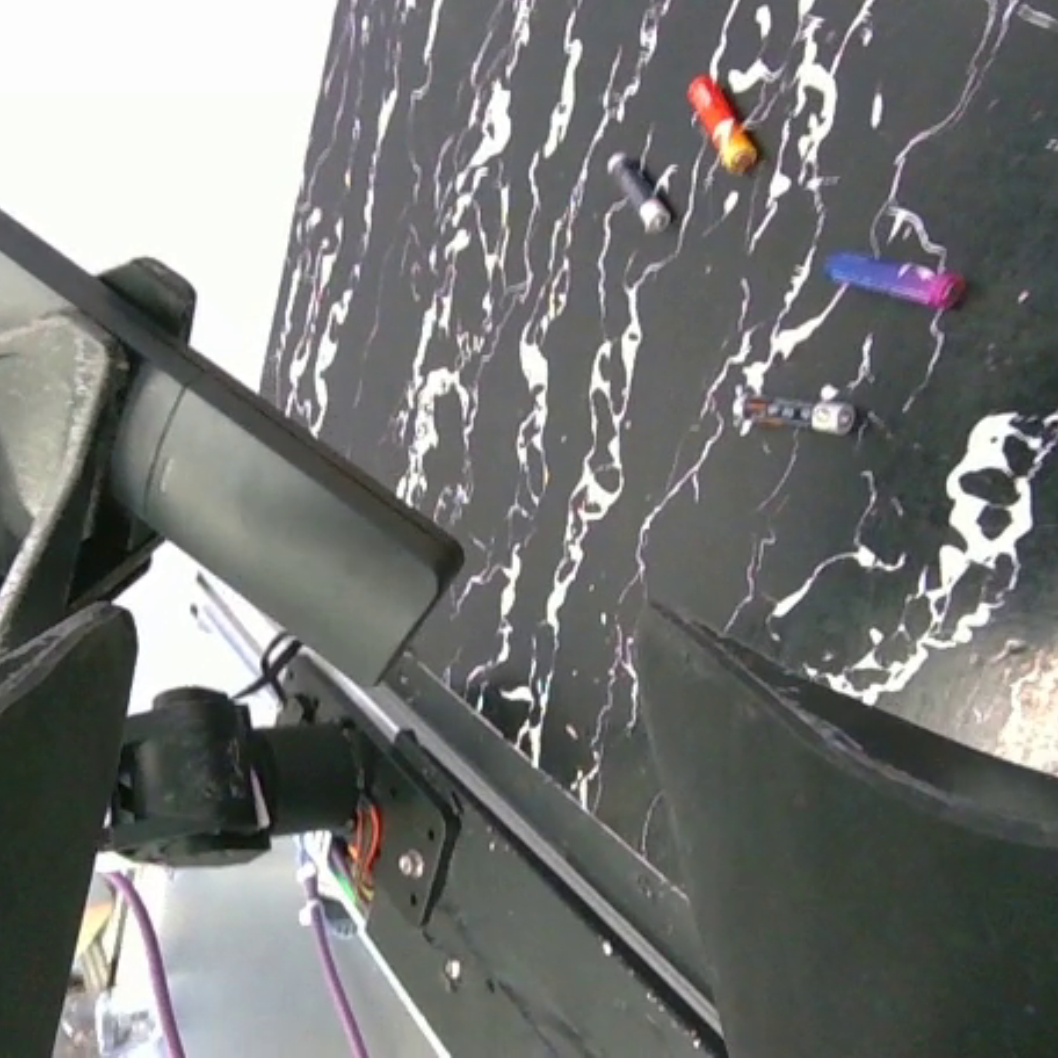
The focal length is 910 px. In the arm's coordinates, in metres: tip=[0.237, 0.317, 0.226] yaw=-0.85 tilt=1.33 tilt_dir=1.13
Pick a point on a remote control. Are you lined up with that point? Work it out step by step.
Remote control: at (182, 444)
Where the gripper would land if it went straight down: (410, 630)
Error right in the picture ≈ -0.021 m
Error up in the picture ≈ 0.033 m
Picture right, in the arm's axes = (cos(yaw), sin(yaw)) = (cos(-0.85), sin(-0.85)) = (0.660, -0.751)
Picture up, in the arm's axes = (-sin(yaw), cos(yaw)) = (0.751, 0.660)
Move = error right × picture right + error up × picture up = -0.021 × (0.660, -0.751) + 0.033 × (0.751, 0.660) = (0.011, 0.038) m
Goal = tip + move = (0.237, 0.317) + (0.011, 0.038) = (0.248, 0.355) m
Length of the move = √(0.011² + 0.038²) = 0.040 m
Lined up (within 0.02 m)? 0.040 ≥ 0.02, so no
